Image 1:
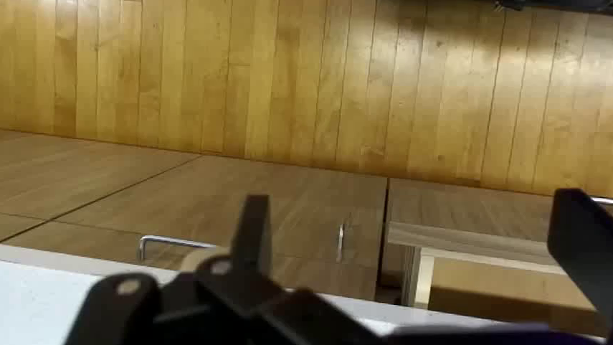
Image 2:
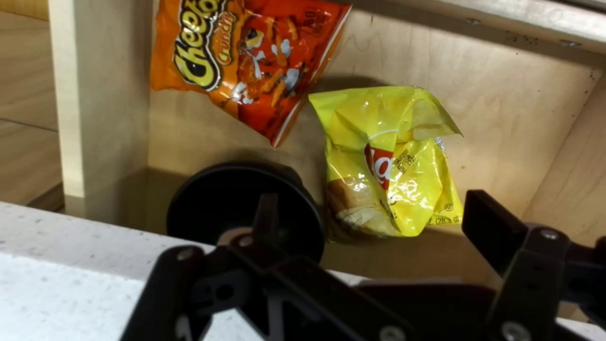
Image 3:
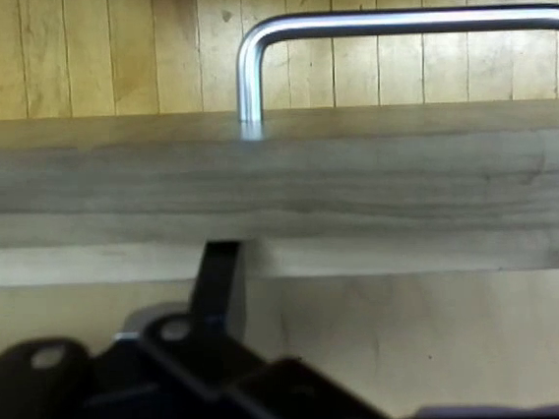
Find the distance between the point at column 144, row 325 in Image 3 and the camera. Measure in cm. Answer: The z-distance from the camera to the point at column 144, row 325 in Image 3 is 12 centimetres.
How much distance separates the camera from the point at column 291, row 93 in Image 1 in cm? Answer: The image puts the point at column 291, row 93 in Image 1 at a depth of 126 centimetres.
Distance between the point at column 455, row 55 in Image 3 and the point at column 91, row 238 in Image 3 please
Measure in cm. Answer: The direct distance between the point at column 455, row 55 in Image 3 and the point at column 91, row 238 in Image 3 works out to 81 centimetres.
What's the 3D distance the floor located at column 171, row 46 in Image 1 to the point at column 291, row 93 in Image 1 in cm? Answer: The direct distance between the floor located at column 171, row 46 in Image 1 and the point at column 291, row 93 in Image 1 works out to 33 centimetres.
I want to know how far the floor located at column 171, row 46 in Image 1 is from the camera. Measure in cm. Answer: From the lens, the floor located at column 171, row 46 in Image 1 is about 131 centimetres away.
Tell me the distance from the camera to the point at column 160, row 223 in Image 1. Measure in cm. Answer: The distance from the camera to the point at column 160, row 223 in Image 1 comes out to 77 centimetres.
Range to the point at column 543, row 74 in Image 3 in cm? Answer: From where the picture was taken, the point at column 543, row 74 in Image 3 is about 89 centimetres away.
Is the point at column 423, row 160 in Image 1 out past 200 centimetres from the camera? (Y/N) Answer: N
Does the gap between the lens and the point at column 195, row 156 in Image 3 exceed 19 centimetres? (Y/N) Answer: N
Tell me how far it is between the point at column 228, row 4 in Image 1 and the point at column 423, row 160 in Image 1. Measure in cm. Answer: From the point at column 228, row 4 in Image 1 to the point at column 423, row 160 in Image 1 it is 61 centimetres.
